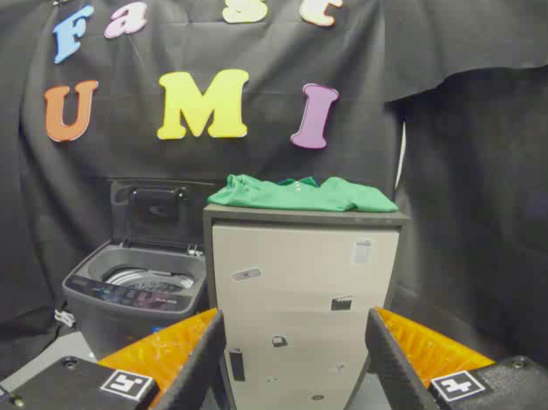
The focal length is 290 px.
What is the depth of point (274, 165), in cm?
115.4
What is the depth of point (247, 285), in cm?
56.0
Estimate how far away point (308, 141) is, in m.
1.151
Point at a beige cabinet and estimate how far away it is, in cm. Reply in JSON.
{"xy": [298, 314], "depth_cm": 58.9}
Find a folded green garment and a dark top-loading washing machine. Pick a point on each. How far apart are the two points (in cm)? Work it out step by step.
Folded green garment: pixel (302, 194), depth ~ 66.1 cm
Dark top-loading washing machine: pixel (130, 296), depth ~ 58.3 cm
Offset across the image ~ 50.1 cm
Depth offset = 66.1 - 58.3 = 7.8 cm
Total distance = sqrt(offset across the image**2 + depth offset**2) = sqrt(50.1**2 + 7.8**2) = 50.7 cm
